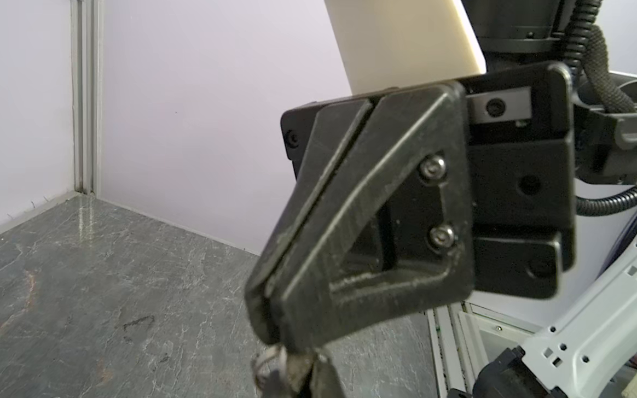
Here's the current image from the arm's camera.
the key at (x=283, y=360) distance from viewpoint: 8.2 cm.
range the key at (x=283, y=360) to the spot at pixel (x=242, y=369): 44.0 cm.
more remote of the spot at pixel (x=194, y=246) and the spot at pixel (x=242, y=369): The spot at pixel (x=194, y=246).
